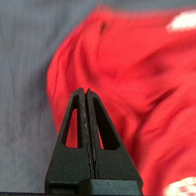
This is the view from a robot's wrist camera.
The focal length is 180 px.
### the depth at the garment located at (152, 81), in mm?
around 164 millimeters

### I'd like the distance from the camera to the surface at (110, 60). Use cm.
around 15.5 centimeters

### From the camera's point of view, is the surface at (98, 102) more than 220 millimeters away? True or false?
false

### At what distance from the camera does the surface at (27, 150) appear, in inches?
around 5.4 inches

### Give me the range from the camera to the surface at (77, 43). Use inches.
around 5.9 inches

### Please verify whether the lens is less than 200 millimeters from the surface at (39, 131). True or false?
true

